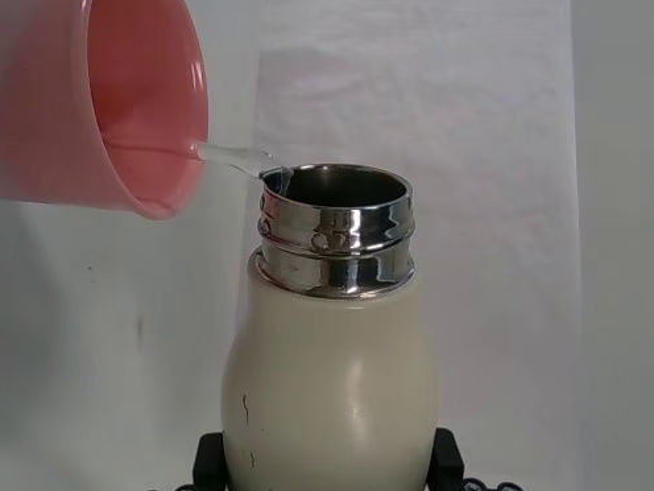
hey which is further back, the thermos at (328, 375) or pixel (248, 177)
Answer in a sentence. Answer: Ranking the thermos at (328, 375) and pixel (248, 177) by depth, the farther comes out as pixel (248, 177).
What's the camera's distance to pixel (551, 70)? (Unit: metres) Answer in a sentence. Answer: Pixel (551, 70) sits 0.537 m from the camera.
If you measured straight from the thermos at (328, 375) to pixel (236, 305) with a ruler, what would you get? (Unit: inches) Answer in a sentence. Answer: Between the thermos at (328, 375) and pixel (236, 305), the distance is 12.6 in.
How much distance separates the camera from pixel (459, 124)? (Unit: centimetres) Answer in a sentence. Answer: The range from the camera to pixel (459, 124) is 53.4 cm.
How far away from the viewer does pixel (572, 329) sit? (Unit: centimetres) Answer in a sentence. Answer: From the lens, pixel (572, 329) is about 47.2 cm away.
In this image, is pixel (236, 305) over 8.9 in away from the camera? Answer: Yep
